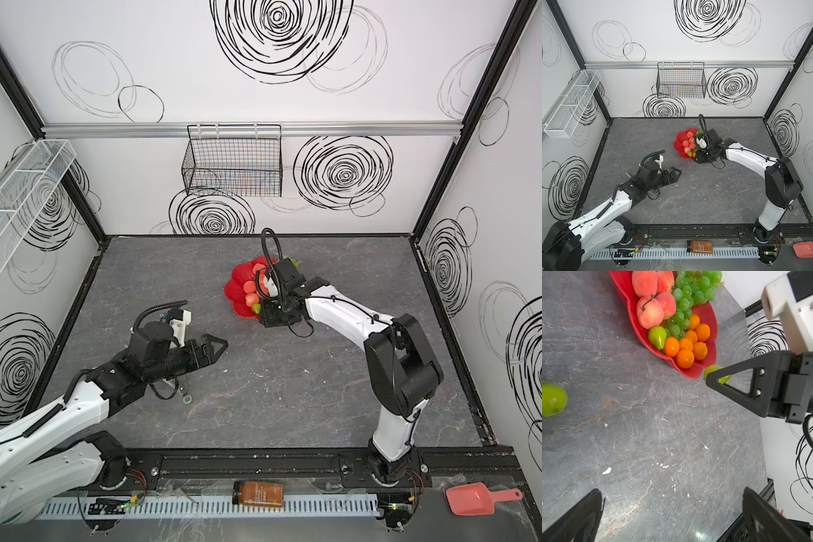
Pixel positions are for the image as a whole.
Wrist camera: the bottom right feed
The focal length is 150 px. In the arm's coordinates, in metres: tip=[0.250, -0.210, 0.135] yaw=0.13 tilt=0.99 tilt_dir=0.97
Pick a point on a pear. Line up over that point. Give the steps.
Pear: pixel (713, 369)
Going straight down, the gripper lands at: (597, 468)
Offset right in the image ≈ 0.103 m
Offset up in the image ≈ 0.120 m
Image right, in the arm's axes = (cos(yaw), sin(yaw)) = (cos(0.13), sin(0.13)) = (0.992, 0.130)
Image up, in the arm's axes = (-sin(yaw), cos(yaw)) = (-0.130, 0.992)
Move = offset right * image right + offset up * image up = 0.103 * (0.992, 0.130) + 0.120 * (-0.130, 0.992) = (0.087, 0.132) m
Target = tip + move = (0.250, -0.210) + (0.087, 0.132) = (0.337, -0.078) m
Length of the move = sqrt(0.087^2 + 0.132^2) = 0.158 m
Lined up before the move (within 0.02 m)? 0.158 >= 0.02, so no
